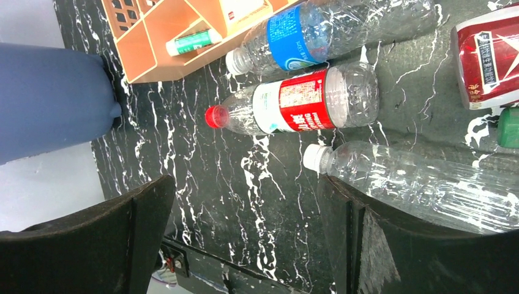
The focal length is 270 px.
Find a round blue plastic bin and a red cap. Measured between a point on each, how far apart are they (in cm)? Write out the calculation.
Round blue plastic bin: at (60, 108), depth: about 49.2 cm
Red cap: at (216, 113), depth: about 35.3 cm
Offset in the image plane: about 31.9 cm
Depth offset = 49.2 - 35.3 = 13.9 cm
Total distance = sqrt(offset in the image plane^2 + depth offset^2) = sqrt(31.9^2 + 13.9^2) = 34.8 cm
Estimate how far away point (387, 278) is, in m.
0.074
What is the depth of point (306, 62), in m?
0.274
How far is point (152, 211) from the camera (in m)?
0.118
